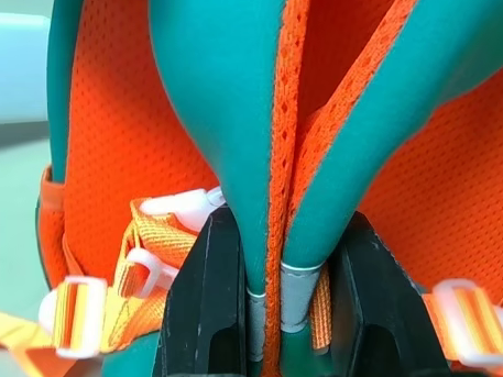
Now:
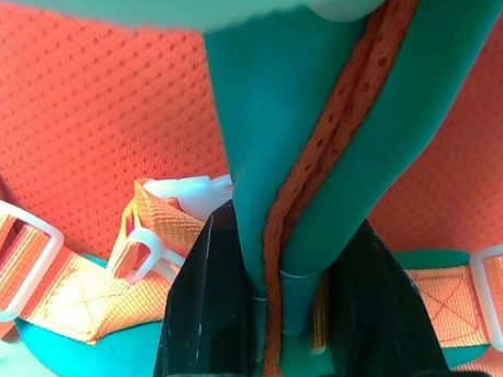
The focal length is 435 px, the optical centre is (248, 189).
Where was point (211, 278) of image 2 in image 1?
on the gripper
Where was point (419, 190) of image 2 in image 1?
hidden
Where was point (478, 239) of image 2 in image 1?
hidden
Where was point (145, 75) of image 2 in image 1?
hidden
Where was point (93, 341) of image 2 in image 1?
out of view
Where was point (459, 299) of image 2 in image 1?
out of view
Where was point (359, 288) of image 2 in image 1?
on the gripper
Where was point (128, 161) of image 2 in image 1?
hidden
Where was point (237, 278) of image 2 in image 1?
on the gripper
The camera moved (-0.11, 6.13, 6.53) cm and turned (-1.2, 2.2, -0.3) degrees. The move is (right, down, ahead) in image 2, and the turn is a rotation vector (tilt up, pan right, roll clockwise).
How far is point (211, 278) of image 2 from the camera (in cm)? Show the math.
Match in image 1: it moves with the camera, so can't triangulate
Estimated depth ≈ 8.2 cm
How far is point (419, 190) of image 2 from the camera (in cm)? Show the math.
Match in image 1: hidden, so can't triangulate
Estimated depth ≈ 12.1 cm
